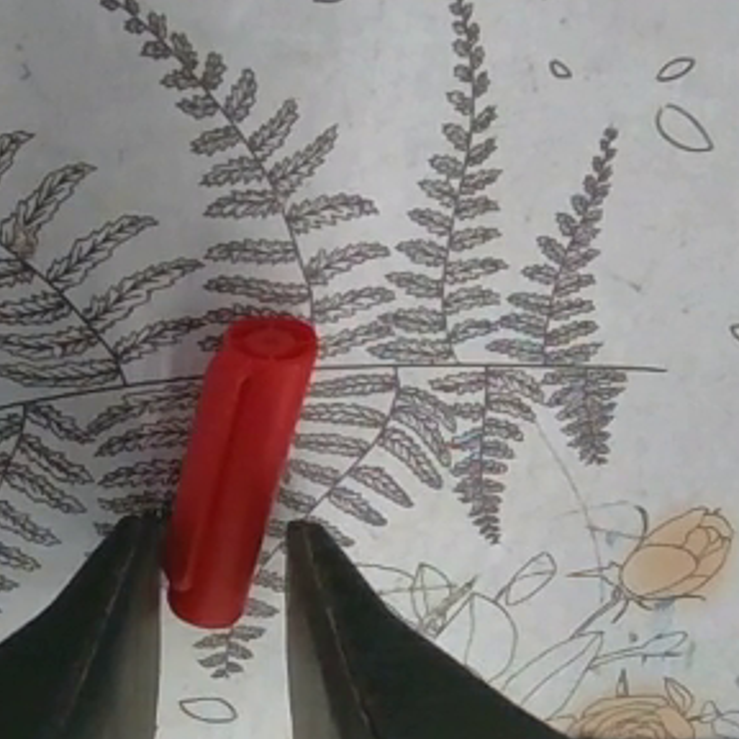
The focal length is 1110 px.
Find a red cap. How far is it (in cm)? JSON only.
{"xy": [265, 360], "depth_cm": 13.4}
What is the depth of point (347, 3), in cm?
12.7
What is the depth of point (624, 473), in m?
0.16
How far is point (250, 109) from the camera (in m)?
0.13
